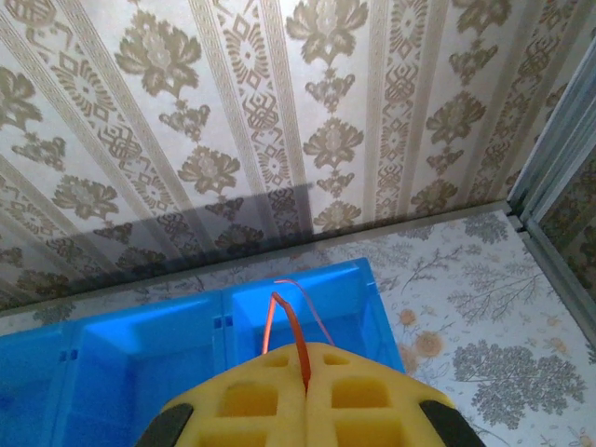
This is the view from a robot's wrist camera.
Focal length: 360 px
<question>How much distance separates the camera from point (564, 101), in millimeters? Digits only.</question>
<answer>409</answer>
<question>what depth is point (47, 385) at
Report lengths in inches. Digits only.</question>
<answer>17.3</answer>
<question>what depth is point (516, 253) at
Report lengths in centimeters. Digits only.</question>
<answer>47.8</answer>
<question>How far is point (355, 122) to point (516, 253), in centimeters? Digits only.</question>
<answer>28.6</answer>
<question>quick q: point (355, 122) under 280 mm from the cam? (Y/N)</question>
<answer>N</answer>
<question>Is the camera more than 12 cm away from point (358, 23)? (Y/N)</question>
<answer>Y</answer>
